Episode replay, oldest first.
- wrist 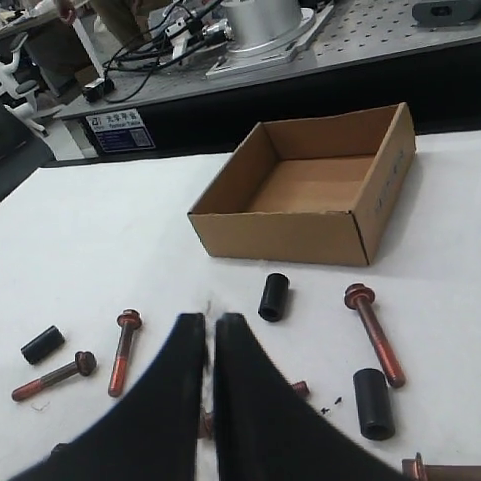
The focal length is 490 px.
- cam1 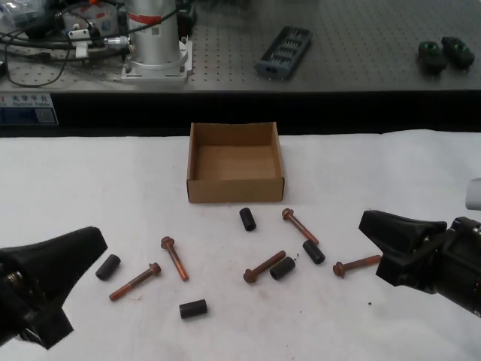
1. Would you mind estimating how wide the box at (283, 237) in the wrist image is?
0.183 meters
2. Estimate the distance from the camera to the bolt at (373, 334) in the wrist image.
0.303 meters
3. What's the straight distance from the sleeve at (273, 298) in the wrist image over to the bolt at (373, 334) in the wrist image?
0.076 meters
